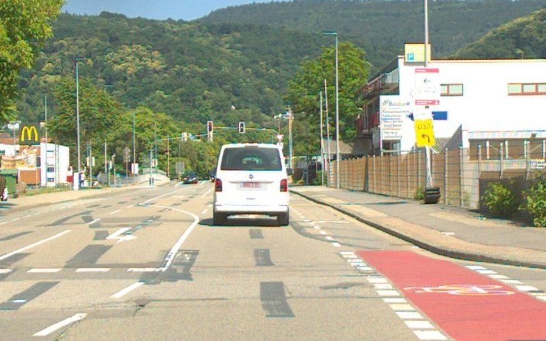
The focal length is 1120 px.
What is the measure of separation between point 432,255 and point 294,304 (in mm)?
7276

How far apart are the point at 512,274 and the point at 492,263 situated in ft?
6.07

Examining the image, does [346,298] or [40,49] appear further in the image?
[40,49]

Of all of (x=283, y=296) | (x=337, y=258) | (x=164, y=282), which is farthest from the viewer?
(x=337, y=258)

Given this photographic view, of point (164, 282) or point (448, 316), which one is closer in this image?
point (448, 316)

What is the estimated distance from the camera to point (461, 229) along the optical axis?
23.5m

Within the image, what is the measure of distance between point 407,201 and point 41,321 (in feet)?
89.8

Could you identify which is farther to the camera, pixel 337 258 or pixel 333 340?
pixel 337 258

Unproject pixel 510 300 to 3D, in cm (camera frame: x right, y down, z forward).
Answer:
(266, 139, 1252)

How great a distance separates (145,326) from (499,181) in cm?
1836

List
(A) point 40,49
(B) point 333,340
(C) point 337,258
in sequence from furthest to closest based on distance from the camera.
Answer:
(A) point 40,49 > (C) point 337,258 > (B) point 333,340

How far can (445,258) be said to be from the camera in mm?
18283

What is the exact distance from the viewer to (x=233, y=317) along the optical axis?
1098 centimetres

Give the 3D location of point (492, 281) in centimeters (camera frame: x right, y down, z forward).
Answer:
(285, 138, 1456)

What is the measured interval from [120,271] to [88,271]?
52 cm

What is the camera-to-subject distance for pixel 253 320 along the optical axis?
1087 centimetres

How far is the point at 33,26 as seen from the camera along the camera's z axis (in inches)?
1547

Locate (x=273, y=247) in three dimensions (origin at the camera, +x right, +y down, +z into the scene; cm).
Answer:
(1, 135, 2067)

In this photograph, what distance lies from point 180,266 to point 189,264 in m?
0.54

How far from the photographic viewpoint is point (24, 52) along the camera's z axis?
1454 inches

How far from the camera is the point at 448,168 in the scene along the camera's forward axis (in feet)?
115

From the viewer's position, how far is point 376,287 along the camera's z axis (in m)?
13.8

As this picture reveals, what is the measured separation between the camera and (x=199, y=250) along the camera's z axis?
19771mm
